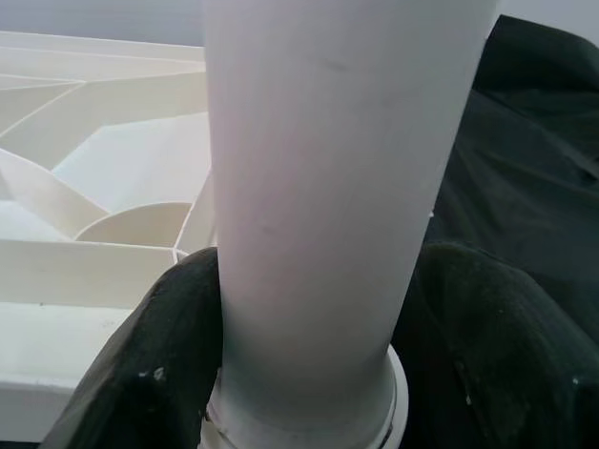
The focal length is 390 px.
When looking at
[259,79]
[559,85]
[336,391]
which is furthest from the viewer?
[559,85]

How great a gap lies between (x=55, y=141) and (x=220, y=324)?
0.655ft

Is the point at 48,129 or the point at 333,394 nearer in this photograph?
the point at 333,394

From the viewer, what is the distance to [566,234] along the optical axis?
6.98 inches

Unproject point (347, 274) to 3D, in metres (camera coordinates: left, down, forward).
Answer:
(-0.008, 0.008, 0.062)

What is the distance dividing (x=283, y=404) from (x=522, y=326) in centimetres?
4.7

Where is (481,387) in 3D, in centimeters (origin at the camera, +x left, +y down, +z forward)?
(-3.2, 2.8, 6.7)

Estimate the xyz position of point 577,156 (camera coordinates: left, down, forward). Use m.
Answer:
(-0.179, -0.044, 0.246)

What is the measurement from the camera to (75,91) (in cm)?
24.4

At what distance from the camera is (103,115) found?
247 mm

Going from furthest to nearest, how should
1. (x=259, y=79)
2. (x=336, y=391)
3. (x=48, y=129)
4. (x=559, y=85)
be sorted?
(x=559, y=85) > (x=48, y=129) > (x=336, y=391) > (x=259, y=79)

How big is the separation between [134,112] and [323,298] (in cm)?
23.6

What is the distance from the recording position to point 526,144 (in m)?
0.26

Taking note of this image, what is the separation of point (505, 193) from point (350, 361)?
0.17 m

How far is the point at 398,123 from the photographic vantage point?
0.05 m

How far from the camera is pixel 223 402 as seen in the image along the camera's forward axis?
0.273 feet

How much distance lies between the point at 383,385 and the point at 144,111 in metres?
0.23

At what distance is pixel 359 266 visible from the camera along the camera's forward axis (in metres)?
0.06

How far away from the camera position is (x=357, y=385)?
80 mm

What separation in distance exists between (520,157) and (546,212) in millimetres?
62

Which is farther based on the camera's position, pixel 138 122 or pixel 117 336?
pixel 138 122

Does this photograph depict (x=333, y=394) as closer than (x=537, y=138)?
Yes

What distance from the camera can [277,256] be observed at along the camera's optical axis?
60 mm
